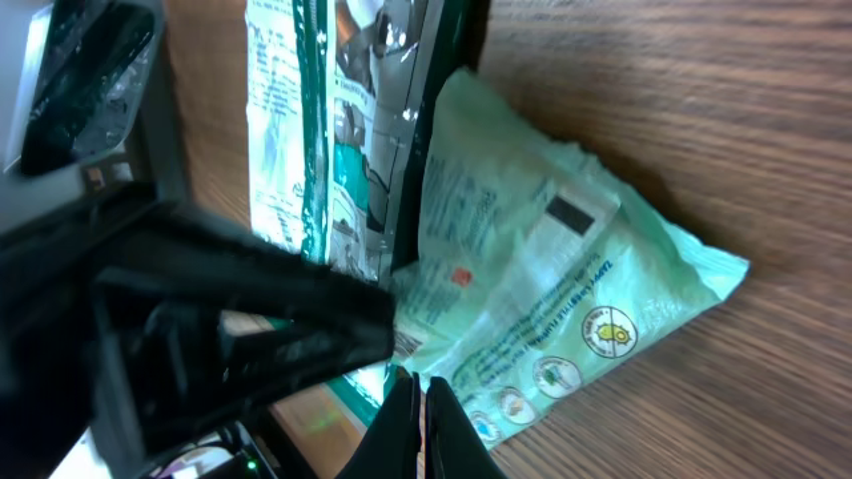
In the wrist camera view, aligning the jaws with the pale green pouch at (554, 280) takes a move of 33 millimetres to the right and 18 millimetres up.
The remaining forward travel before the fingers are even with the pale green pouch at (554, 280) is 21 millimetres.
